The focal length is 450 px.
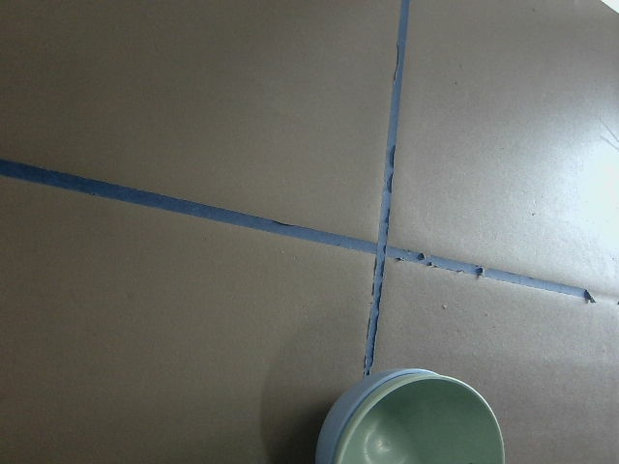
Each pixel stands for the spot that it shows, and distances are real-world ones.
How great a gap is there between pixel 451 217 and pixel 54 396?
1.178ft

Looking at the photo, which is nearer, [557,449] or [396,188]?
[396,188]

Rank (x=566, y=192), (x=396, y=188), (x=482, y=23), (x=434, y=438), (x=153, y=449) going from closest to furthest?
(x=153, y=449)
(x=434, y=438)
(x=396, y=188)
(x=482, y=23)
(x=566, y=192)

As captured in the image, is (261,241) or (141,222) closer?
(141,222)

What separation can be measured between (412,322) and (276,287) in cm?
14.0

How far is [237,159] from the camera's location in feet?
1.12

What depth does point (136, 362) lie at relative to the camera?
297 mm

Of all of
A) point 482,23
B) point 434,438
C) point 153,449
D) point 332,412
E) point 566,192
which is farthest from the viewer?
point 566,192

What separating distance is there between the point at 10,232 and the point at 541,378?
508 millimetres

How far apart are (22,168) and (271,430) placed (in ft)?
0.81

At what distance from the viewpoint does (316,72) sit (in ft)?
1.25

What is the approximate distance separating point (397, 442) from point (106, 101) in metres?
0.34

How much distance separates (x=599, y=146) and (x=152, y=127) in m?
0.55

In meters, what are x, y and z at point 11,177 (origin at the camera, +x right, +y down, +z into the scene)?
(-0.181, -0.035, 0.272)

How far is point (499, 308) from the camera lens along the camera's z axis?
1.526 feet

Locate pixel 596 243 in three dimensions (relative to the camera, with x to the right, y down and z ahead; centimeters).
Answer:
(35.5, 1.1, 55.7)

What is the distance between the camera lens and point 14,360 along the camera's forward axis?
0.27 metres

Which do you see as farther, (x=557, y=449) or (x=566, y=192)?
(x=566, y=192)

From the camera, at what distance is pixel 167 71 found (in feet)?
1.06

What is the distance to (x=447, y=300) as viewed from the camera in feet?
1.42

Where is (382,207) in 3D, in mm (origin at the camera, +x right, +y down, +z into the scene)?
(65, -25, 404)

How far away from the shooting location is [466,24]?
18.72 inches

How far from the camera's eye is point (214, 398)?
0.32m
